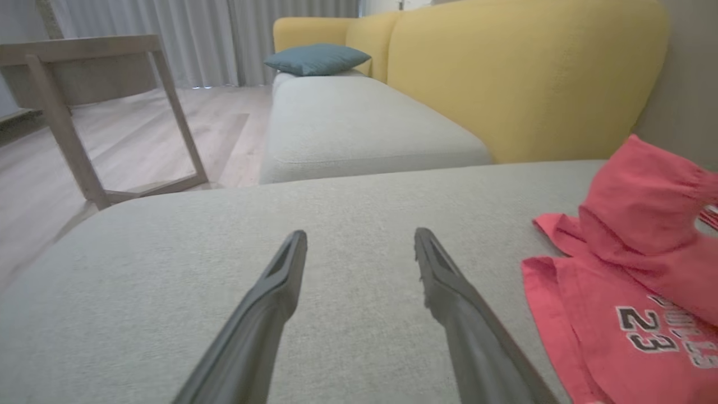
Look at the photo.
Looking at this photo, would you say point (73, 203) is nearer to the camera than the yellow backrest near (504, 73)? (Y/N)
N

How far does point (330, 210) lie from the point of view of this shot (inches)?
Estimated at 13.4 in.

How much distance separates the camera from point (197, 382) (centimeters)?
Maybe 5.3 cm.

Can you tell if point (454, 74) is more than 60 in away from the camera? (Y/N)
N

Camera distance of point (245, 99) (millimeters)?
2641 mm or so.

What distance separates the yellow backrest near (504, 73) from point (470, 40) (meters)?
Looks like 0.204 m.

